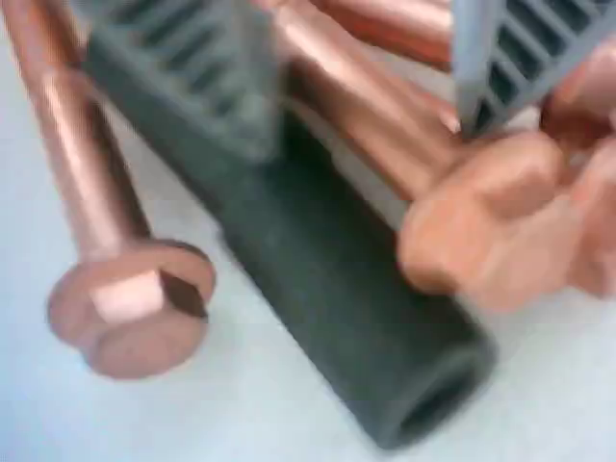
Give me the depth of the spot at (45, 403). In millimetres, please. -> 158 millimetres.
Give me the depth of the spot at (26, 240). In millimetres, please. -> 131 millimetres.
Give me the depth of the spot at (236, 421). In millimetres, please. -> 163 millimetres.
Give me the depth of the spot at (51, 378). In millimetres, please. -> 153 millimetres.
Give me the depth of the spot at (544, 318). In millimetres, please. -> 148 millimetres.
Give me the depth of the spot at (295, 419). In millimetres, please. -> 163 millimetres.
